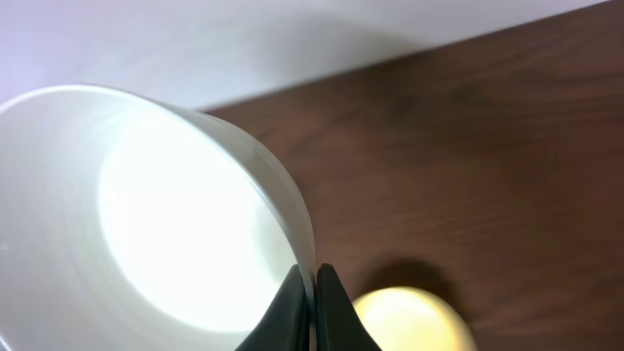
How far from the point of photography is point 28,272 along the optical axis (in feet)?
0.43

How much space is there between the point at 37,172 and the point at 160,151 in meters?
0.05

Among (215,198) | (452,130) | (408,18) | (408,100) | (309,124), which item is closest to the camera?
(215,198)

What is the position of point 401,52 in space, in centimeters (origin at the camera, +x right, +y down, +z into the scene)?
(12.3, -16.3, 42.0)

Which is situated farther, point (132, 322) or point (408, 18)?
point (408, 18)

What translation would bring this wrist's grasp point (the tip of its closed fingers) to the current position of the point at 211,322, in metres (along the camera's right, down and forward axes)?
(-0.047, 0.037, 0.057)

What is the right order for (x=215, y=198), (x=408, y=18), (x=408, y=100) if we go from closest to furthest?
(x=215, y=198), (x=408, y=18), (x=408, y=100)

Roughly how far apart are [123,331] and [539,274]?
36.3cm

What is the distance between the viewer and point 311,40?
377 millimetres

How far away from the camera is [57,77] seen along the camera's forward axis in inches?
15.54

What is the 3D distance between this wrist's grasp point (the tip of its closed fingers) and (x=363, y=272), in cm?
29.2

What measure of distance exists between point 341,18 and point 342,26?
1.5cm

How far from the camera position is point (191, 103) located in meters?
0.47

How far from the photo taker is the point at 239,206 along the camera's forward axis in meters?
0.14

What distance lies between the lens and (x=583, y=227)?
1.040 feet

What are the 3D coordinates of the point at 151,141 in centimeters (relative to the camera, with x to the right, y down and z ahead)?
(-6.7, -1.4, 13.4)

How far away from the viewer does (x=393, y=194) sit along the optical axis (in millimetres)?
385

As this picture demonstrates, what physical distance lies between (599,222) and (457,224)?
0.13 metres

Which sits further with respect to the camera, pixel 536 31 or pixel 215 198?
pixel 536 31

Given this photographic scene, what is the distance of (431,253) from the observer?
1.156 ft

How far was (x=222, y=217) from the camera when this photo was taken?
141mm

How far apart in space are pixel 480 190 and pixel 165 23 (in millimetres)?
390

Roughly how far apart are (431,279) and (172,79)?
404 mm

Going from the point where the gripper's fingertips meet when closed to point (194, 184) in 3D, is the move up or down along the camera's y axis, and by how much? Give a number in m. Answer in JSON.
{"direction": "up", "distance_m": 0.030}

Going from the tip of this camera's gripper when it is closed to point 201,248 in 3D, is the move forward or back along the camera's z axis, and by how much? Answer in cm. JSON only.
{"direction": "forward", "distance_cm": 5.2}

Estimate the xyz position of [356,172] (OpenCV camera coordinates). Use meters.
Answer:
(0.061, -0.003, 0.407)

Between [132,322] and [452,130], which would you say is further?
[452,130]
